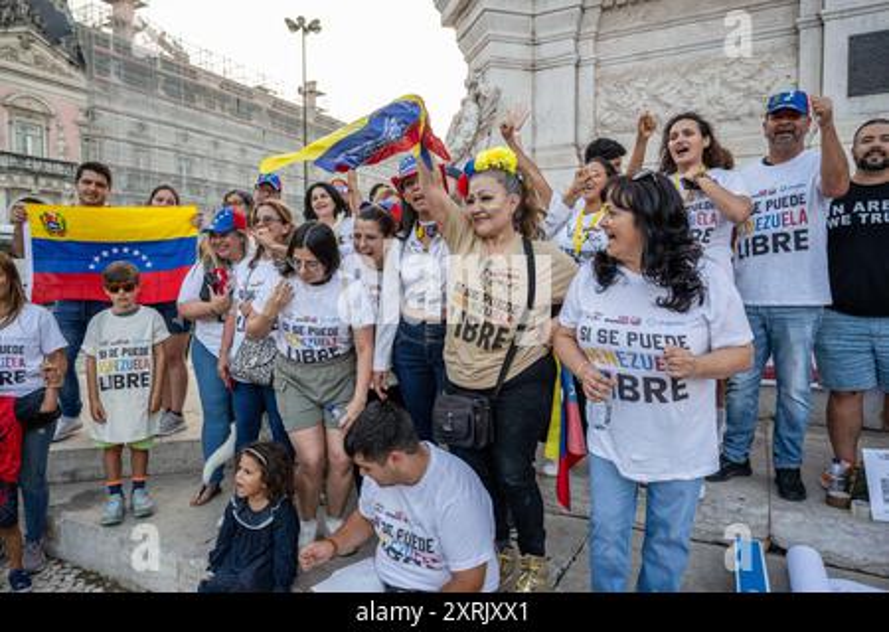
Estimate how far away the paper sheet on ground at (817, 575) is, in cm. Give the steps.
Edge pixels: (789, 588), (888, 589)
Actual span ≈ 38.2 cm
Span in the image = sqrt((888 - 789)^2 + (589 - 588)^2) = 99 px
Focal length ≈ 590 px
Distance = focal length * actual span / span in the image = 590 * 38.2 / 99 = 227.7 cm
